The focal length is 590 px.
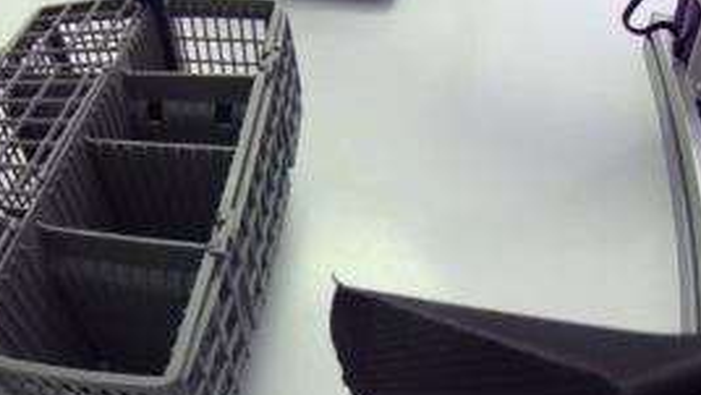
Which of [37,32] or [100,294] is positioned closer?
[100,294]

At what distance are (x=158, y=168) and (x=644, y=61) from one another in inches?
17.03

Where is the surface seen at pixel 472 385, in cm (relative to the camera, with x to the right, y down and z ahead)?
(1.7, 2.4, 7.5)

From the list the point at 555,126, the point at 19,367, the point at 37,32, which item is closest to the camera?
the point at 19,367

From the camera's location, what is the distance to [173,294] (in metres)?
0.222

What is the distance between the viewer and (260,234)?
0.250m

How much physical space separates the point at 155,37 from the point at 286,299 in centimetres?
16.1

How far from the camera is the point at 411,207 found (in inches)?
14.36

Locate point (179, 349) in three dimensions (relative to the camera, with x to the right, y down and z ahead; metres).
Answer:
(-0.050, 0.047, 0.171)

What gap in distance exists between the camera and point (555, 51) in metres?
0.481

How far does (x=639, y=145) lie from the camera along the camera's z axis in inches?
16.05

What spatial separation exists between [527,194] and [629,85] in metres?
0.172

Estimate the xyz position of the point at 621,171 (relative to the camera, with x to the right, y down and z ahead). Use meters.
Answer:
(0.195, -0.014, 0.389)

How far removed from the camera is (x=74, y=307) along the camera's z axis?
22.9 cm

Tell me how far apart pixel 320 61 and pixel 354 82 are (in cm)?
3.8

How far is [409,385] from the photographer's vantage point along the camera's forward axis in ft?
0.294

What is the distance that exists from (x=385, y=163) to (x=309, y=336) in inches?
5.26

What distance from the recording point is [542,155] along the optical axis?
39.8 cm

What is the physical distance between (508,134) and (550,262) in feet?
0.351

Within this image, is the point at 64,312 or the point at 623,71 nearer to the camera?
the point at 64,312

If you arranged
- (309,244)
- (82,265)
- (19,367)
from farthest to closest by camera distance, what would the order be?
(309,244)
(82,265)
(19,367)

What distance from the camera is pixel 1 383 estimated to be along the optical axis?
17.0 centimetres

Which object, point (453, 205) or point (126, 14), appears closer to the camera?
point (126, 14)
